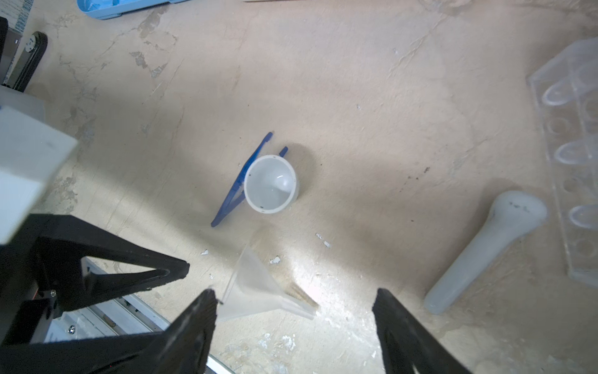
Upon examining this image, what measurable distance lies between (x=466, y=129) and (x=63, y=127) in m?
0.51

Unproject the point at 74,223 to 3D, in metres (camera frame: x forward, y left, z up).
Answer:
(0.129, 0.135, -0.023)

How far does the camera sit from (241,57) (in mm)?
233

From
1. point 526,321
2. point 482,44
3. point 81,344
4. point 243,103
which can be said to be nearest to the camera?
point 81,344

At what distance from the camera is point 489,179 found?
156mm

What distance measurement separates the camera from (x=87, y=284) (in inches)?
5.61

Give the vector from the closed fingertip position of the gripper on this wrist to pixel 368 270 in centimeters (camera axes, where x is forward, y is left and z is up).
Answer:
(8.1, -6.1, -1.7)

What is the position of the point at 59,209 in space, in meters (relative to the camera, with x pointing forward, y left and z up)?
(0.303, 0.340, -0.034)

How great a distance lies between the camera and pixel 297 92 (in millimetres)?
209

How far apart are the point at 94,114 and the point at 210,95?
19.8cm

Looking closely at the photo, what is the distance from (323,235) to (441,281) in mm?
91

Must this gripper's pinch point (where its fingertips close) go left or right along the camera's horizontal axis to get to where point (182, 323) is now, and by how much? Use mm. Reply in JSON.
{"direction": "left", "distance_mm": 38}

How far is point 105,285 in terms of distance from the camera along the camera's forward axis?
149mm

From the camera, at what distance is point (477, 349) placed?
15.0cm

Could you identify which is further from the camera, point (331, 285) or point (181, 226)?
point (181, 226)

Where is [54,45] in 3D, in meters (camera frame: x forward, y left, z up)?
(0.347, 0.398, 0.215)

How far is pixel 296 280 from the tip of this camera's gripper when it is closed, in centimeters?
10.3

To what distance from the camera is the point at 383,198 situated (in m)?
0.18

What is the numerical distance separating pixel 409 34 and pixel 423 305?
210 mm

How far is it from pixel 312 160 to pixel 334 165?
0.85 inches

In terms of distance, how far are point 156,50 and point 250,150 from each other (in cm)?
19.5

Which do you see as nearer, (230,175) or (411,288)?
(411,288)

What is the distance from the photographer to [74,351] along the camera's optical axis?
9.1cm

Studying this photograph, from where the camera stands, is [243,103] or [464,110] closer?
[464,110]

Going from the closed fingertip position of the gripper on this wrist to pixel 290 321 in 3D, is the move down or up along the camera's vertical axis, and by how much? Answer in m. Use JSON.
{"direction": "down", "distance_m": 0.066}

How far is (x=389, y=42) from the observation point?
187mm

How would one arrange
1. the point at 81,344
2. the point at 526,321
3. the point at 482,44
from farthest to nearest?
the point at 482,44, the point at 526,321, the point at 81,344
